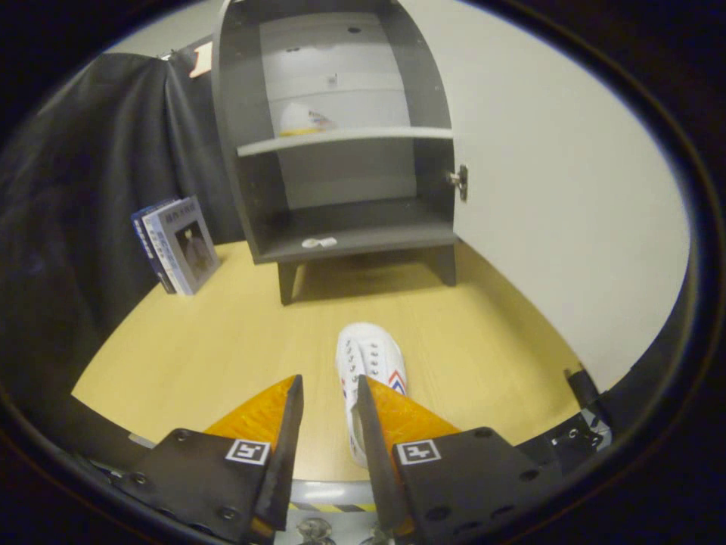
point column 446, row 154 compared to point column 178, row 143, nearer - Point column 446, row 154
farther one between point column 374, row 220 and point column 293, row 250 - Point column 374, row 220
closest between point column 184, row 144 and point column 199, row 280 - Point column 199, row 280
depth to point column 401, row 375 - 233 mm
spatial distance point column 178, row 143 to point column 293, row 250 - 765 mm
